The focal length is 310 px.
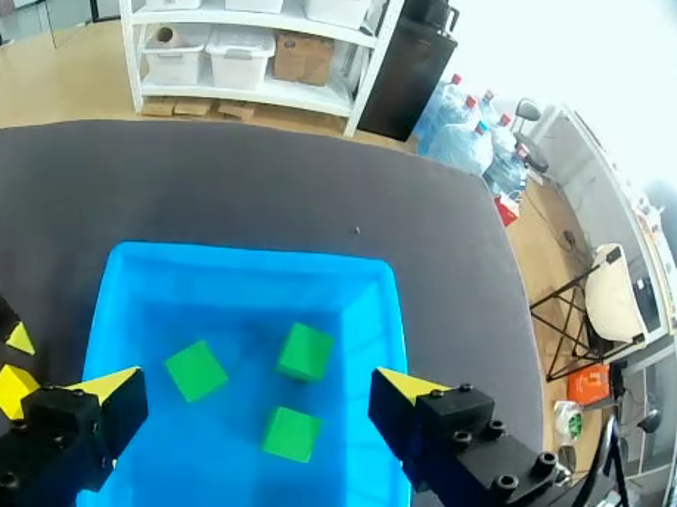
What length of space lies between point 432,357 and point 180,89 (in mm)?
1478

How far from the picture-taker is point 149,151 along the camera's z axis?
269mm

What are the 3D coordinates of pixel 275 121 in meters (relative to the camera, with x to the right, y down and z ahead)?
(-0.287, -0.653, 1.417)

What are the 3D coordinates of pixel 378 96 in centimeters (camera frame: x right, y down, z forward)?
(22.6, -75.7, 138.0)

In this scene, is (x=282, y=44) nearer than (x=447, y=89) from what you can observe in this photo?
Yes

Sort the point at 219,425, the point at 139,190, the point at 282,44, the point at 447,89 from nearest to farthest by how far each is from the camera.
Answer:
the point at 219,425 → the point at 139,190 → the point at 282,44 → the point at 447,89

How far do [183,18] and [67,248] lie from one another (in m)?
1.213

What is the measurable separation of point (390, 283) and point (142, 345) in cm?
16.9

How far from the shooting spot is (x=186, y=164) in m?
0.274

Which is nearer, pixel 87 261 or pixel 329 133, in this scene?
pixel 87 261

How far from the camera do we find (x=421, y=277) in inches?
11.34

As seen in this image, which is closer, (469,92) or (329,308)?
(329,308)

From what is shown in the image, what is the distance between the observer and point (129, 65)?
0.999 metres

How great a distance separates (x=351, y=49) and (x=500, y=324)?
158.6cm

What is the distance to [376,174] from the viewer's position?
341 mm

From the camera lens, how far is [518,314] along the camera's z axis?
310mm

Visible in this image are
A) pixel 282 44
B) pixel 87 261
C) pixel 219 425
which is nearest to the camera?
pixel 219 425

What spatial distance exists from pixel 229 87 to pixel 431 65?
3.120 feet

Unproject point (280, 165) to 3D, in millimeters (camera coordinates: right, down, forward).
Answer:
(-56, -90, 305)

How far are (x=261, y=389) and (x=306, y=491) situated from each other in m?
0.081

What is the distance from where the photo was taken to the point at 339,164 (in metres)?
0.332

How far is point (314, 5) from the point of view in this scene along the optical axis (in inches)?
37.85

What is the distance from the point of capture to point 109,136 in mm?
264
